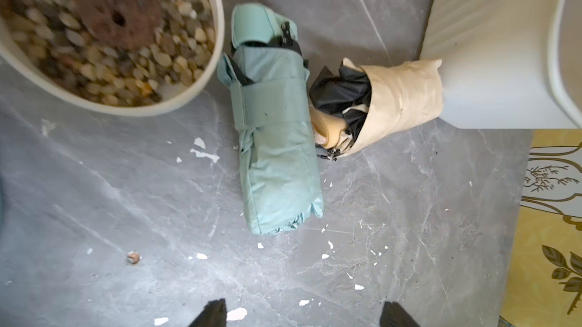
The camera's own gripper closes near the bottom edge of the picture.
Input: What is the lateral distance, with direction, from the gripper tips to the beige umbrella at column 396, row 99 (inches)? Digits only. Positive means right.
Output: +3.5
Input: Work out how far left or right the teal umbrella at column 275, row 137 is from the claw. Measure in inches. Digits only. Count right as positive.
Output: -0.7
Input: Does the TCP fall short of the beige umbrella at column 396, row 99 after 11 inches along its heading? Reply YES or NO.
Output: NO
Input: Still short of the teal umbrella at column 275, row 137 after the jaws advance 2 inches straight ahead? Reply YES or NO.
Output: YES
